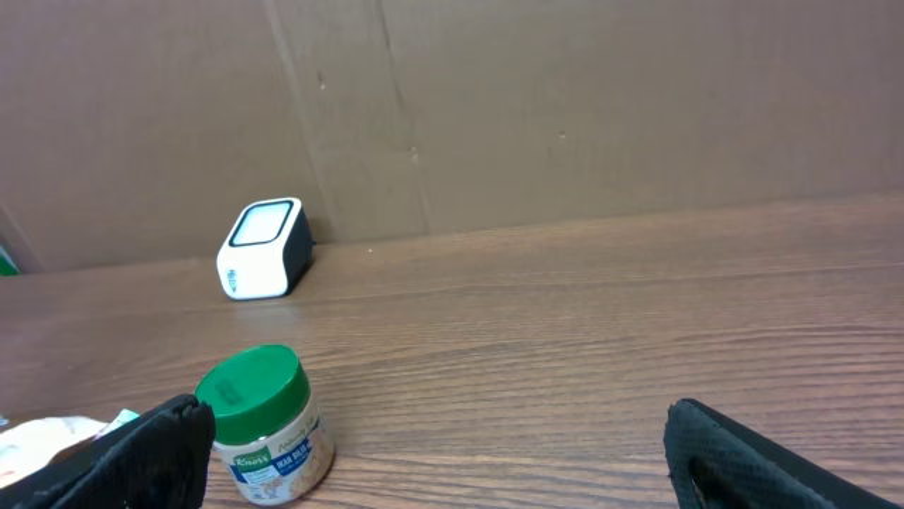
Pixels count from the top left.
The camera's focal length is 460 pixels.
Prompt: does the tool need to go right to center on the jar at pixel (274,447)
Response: No

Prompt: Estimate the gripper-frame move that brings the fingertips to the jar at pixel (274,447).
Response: Left: 10.5 centimeters, down: 15.0 centimeters and forward: 12.9 centimeters

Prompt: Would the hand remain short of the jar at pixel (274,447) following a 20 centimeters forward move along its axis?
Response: No

